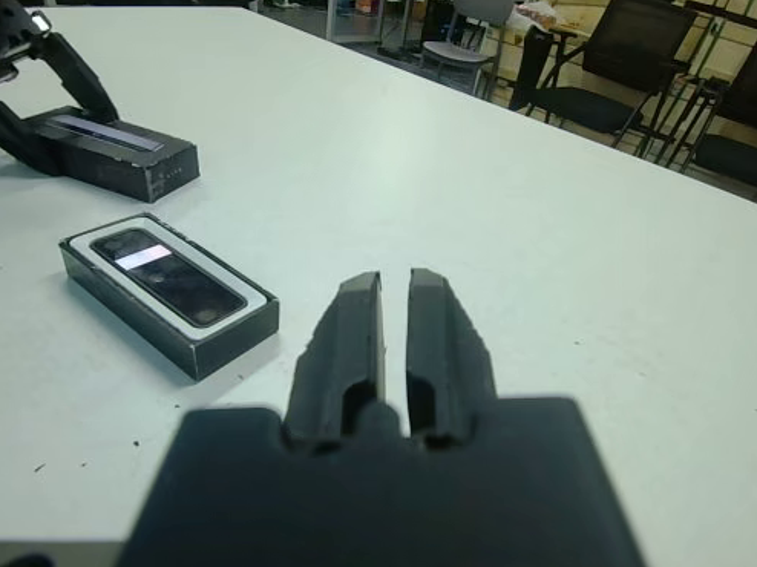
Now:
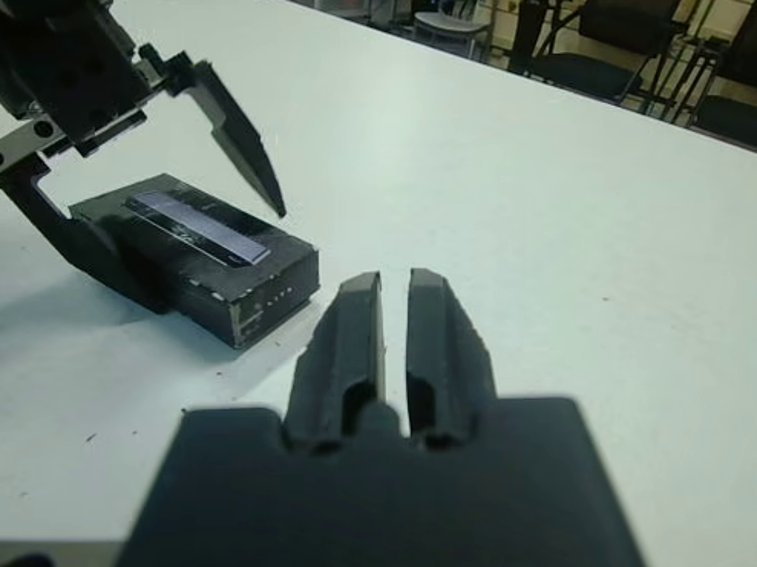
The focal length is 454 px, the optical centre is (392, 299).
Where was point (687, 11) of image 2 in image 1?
[689, 51]
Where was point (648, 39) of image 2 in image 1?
[650, 76]
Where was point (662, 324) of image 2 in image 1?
[637, 371]
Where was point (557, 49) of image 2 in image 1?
[560, 83]
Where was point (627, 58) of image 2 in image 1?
[628, 95]
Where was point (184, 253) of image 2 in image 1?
moved
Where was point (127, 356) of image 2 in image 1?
[87, 385]
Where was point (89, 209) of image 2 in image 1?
moved
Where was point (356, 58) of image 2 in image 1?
[355, 87]
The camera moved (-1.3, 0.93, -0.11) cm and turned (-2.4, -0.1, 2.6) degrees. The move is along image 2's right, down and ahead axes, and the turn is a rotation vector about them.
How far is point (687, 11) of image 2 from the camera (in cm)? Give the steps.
In image 1: (689, 51)
Lens distortion: small
With the camera's turn undone = (689, 51) rotated by (2.4, 0.1, -2.6) degrees = (685, 12)
Parallax in x = 685 - 687 = -2 px, too small to triangulate
Estimated depth ≈ 232.9 cm
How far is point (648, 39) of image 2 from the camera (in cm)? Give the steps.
In image 1: (650, 76)
Lens distortion: small
With the camera's turn undone = (650, 76) rotated by (2.4, 0.1, -2.6) degrees = (646, 40)
Parallax in x = 646 - 648 = -2 px, too small to triangulate
Estimated depth ≈ 218.0 cm
